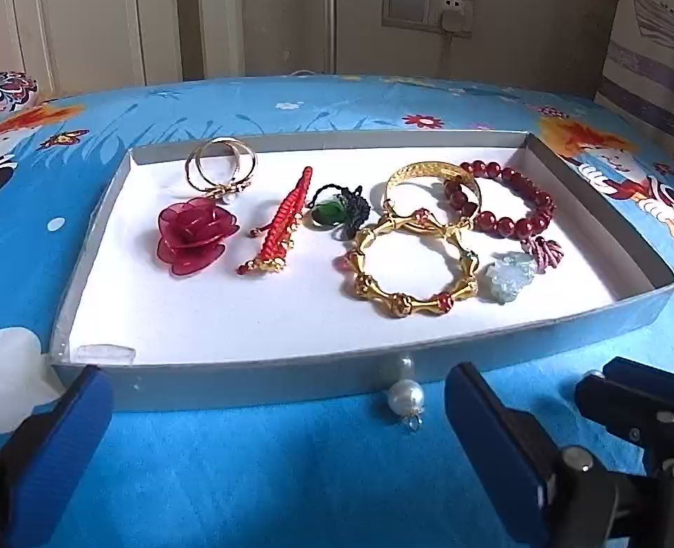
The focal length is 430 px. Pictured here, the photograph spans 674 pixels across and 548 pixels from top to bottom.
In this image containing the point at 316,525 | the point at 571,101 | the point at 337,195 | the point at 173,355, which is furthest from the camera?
the point at 571,101

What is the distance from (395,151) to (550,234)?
4.60 inches

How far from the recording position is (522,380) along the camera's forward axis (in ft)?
0.57

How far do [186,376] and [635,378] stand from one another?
6.91 inches

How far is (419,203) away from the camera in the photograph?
10.41 inches

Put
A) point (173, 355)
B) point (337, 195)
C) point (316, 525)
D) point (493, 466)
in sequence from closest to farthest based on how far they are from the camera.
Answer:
point (493, 466)
point (316, 525)
point (173, 355)
point (337, 195)

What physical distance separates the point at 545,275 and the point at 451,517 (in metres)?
0.14

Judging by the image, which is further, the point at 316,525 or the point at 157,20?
the point at 157,20

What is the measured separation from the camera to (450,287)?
8.33 inches

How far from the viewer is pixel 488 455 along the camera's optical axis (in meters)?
0.09

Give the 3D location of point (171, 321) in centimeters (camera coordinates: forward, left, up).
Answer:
(18.3, 7.3, -2.2)

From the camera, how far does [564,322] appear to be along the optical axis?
0.533ft

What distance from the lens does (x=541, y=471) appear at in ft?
0.24

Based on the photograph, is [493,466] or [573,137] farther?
[573,137]

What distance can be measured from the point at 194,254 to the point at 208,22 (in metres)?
0.65

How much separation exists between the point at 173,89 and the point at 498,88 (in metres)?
0.39

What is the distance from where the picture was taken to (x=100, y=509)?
11.7 centimetres

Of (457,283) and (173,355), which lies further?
(457,283)

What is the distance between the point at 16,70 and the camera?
0.70 metres

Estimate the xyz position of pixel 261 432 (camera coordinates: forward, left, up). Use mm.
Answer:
(150, 26, -58)

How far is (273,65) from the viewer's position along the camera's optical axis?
77.0 centimetres

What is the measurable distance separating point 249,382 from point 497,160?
9.82 inches

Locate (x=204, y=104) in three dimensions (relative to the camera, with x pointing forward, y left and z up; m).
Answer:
(0.376, 0.122, 0.160)
